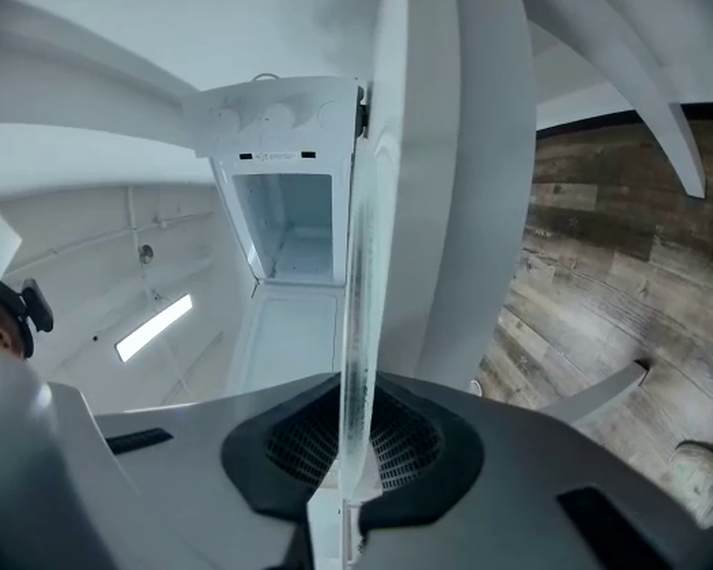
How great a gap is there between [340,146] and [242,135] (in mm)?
135

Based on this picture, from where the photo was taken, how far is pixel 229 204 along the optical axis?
1.109 feet

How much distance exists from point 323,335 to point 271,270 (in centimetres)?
22.3

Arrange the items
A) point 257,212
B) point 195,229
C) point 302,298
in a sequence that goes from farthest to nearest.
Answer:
point 195,229
point 302,298
point 257,212

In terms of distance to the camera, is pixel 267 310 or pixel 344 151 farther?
pixel 267 310

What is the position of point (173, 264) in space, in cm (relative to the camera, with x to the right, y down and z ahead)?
(-257.8, -25.5, 235.3)

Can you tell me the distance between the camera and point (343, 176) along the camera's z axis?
30.0 centimetres

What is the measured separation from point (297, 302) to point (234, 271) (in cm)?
345.2

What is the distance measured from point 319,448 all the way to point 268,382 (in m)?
0.370

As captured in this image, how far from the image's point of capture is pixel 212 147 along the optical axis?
228 millimetres

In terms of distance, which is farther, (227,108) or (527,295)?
(527,295)

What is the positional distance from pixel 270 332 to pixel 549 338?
88.2 cm

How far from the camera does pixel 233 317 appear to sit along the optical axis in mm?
3583

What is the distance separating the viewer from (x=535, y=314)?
0.628 meters

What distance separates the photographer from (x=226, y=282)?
11.007 feet

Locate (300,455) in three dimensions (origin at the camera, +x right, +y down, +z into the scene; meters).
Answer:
(-0.023, 0.070, 0.071)

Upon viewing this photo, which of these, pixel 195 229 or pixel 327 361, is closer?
pixel 327 361

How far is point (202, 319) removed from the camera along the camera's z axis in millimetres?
3140

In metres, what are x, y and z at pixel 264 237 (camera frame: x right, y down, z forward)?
(-0.222, -0.113, 0.467)

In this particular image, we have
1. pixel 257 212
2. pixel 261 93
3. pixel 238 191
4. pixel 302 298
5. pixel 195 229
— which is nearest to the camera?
pixel 261 93

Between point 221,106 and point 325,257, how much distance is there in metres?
0.434

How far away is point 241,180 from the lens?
317mm

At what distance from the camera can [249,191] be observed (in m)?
0.354
